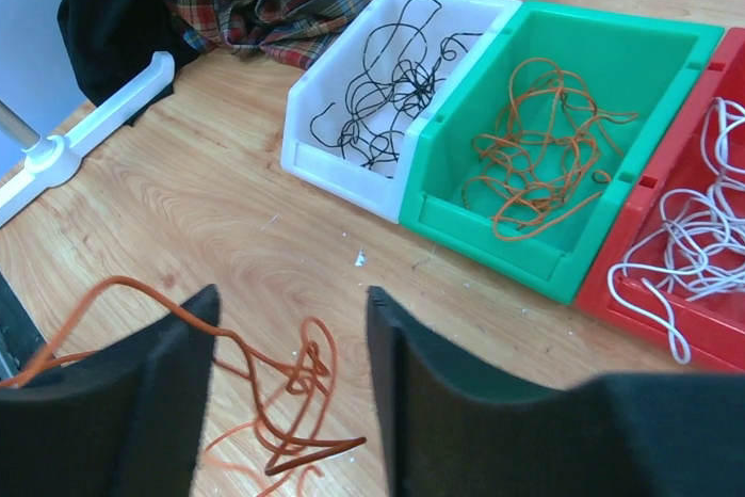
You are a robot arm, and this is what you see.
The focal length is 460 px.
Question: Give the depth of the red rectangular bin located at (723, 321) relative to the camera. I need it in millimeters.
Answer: About 220 millimeters.

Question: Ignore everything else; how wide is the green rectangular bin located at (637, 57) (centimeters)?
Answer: 12.4 centimeters wide.

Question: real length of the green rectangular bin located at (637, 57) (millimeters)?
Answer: 186 millimeters, roughly.

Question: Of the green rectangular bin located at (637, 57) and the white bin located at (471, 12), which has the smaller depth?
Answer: It looks like the green rectangular bin is nearer.

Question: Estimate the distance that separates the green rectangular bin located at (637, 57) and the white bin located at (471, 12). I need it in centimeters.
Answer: Best guess: 12.0 centimeters.

